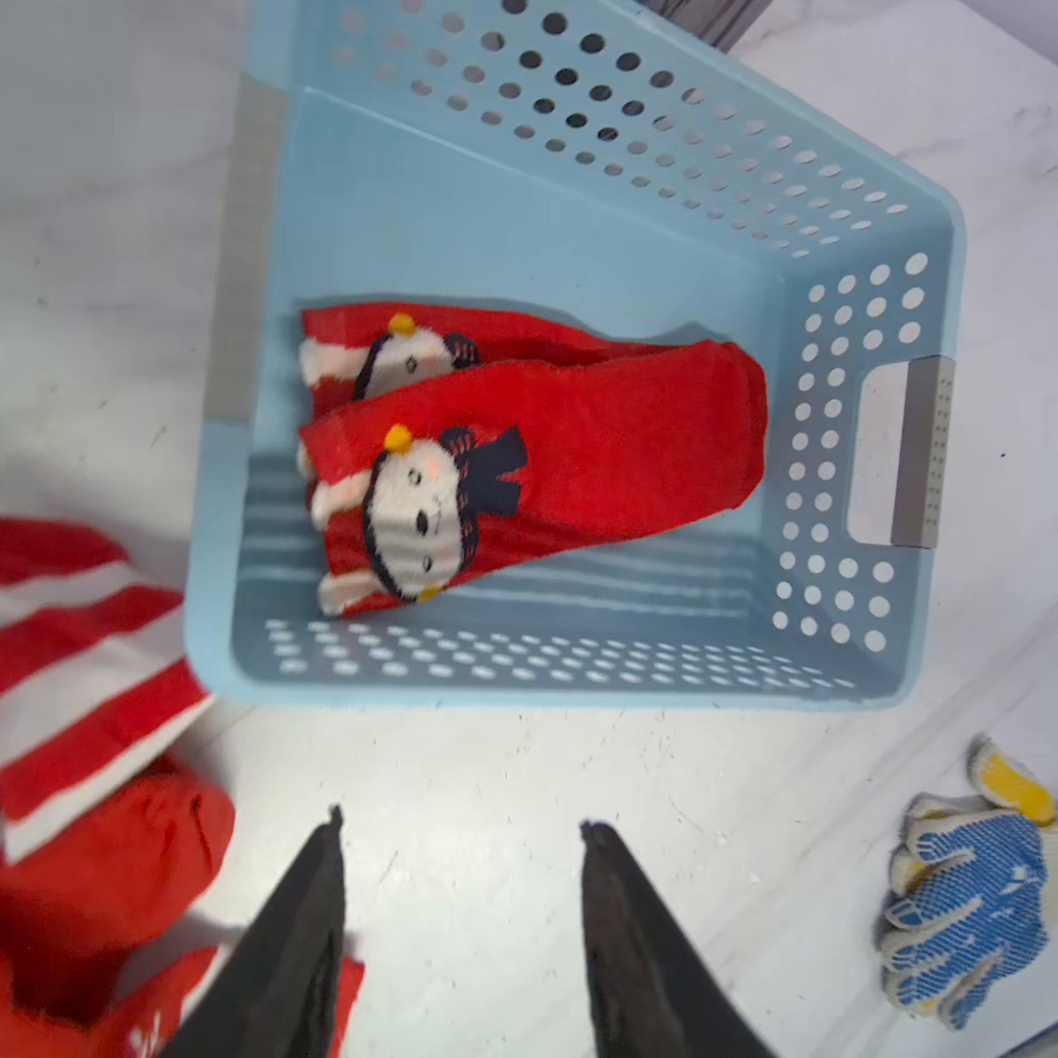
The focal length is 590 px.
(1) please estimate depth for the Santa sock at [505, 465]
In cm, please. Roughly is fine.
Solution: Its depth is about 25 cm.
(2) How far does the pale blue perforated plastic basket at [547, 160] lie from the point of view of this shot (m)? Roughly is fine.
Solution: The pale blue perforated plastic basket at [547, 160] sits about 0.25 m away.
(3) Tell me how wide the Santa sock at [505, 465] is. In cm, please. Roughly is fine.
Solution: Something like 8 cm.
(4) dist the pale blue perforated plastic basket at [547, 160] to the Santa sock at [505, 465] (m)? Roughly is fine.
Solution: Approximately 0.12 m.
